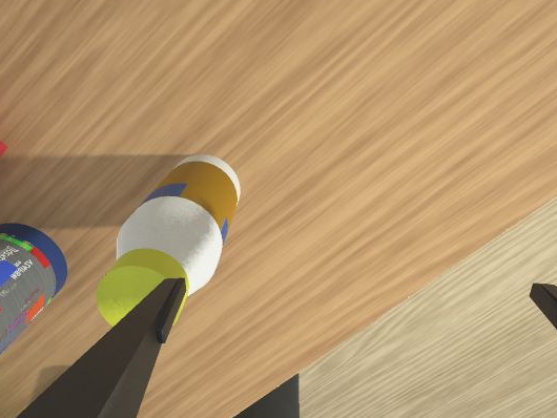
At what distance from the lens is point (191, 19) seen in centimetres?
22.8

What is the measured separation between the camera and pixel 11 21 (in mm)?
231

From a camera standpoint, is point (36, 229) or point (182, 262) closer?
point (182, 262)

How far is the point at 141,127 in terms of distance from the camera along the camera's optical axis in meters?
0.251

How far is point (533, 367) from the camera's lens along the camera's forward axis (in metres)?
1.148

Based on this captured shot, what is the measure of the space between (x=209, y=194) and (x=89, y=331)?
6.81 inches

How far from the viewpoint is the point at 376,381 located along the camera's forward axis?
1183 mm

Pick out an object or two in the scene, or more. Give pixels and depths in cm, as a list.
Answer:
- bottle [171,235]: 16.8 cm

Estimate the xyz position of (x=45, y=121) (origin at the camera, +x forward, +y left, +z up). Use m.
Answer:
(0.251, 0.136, 0.051)

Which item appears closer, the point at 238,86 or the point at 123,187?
the point at 238,86

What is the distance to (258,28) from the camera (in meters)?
0.228

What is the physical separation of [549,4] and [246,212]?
0.203 metres

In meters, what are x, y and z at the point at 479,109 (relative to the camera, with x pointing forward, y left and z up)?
(0.240, -0.116, 0.057)

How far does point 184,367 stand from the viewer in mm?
318

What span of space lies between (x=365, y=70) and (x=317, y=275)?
13.4cm

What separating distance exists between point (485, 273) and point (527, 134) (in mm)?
902

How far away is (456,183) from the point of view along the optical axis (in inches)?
10.14

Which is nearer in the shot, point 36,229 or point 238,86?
point 238,86
